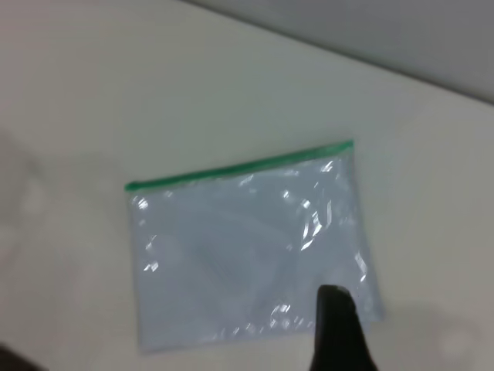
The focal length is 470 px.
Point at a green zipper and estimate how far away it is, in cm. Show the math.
Position in the image: (332, 150)
Edges: (125, 190), (352, 146)
Apparent span = sqrt((352 - 125)^2 + (190 - 146)^2) = 231 px
True span: about 31.9 cm
Distance = focal length * true span / apparent span = 470 * 31.9 / 231 = 64.9 cm
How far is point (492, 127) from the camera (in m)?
0.602
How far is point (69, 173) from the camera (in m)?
0.682
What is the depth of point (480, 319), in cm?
55.1
